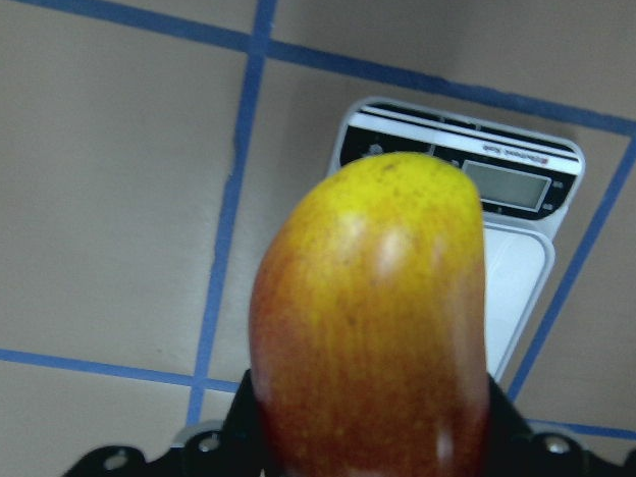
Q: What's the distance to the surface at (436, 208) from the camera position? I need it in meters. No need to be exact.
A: 0.12 meters
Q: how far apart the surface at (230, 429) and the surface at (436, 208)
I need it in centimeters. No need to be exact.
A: 7 centimeters
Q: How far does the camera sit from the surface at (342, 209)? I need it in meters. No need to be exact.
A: 0.12 meters
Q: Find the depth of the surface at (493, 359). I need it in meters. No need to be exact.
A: 0.33 meters
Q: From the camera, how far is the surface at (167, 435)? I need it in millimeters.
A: 387 millimeters
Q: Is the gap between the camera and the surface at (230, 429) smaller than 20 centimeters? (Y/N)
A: Y
